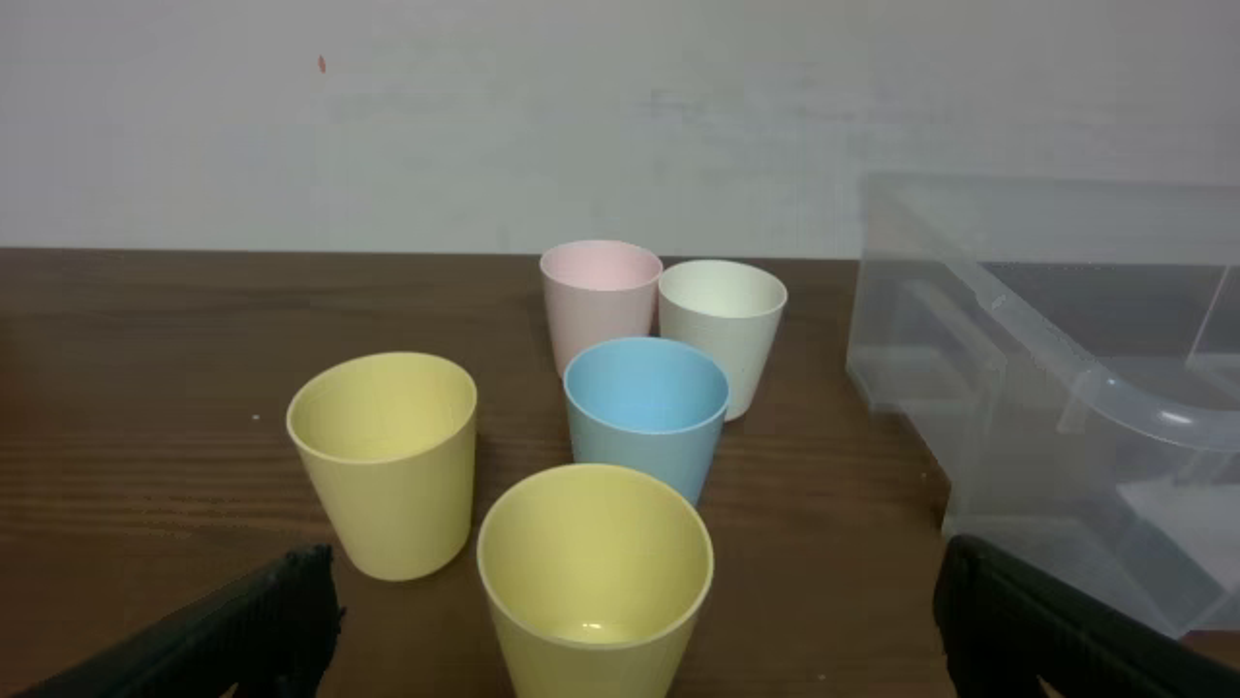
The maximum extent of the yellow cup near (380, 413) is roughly 10.0 centimeters.
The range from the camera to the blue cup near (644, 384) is 32.1 centimeters.
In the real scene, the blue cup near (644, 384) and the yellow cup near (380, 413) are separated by 12.8 centimeters, point to point.
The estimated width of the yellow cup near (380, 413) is 6.6 centimeters.
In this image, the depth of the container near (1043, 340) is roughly 24.3 centimeters.
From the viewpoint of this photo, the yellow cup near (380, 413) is 29.4 centimeters away.
